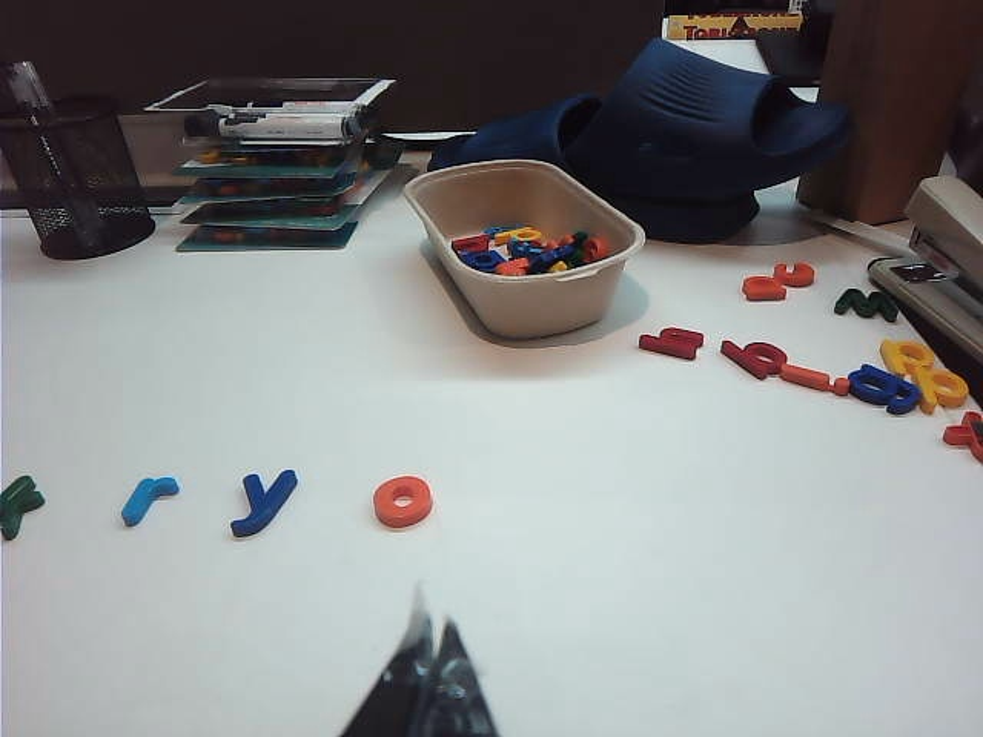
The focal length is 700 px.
What distance separates the stapler at <937, 280> from the camera? I need it in inches. Format: JSON
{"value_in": 16.1}

Lateral offset direction of the stapler at <937, 280> relative to the TCP: left or right? Format: JSON
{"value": "right"}

